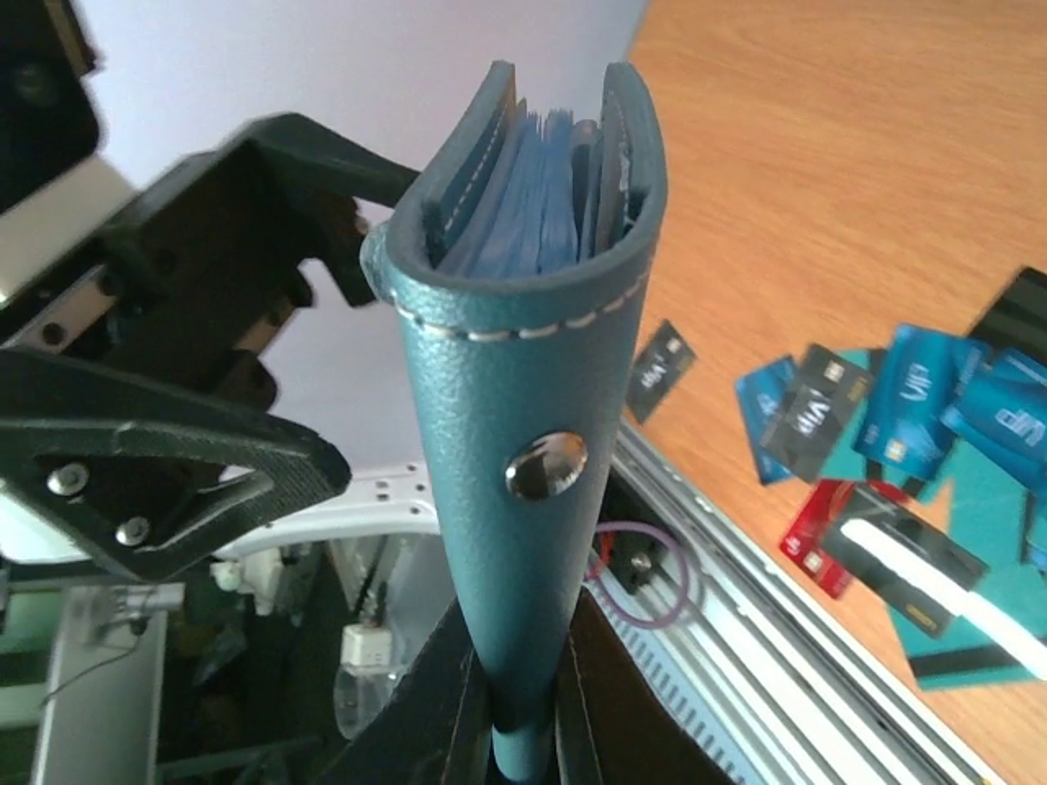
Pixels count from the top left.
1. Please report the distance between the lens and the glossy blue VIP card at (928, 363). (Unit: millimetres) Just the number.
383
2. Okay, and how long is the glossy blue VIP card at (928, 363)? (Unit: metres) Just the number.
0.084
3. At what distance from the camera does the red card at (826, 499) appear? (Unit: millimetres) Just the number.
427
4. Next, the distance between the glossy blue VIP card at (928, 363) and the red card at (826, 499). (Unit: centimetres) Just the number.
10.7
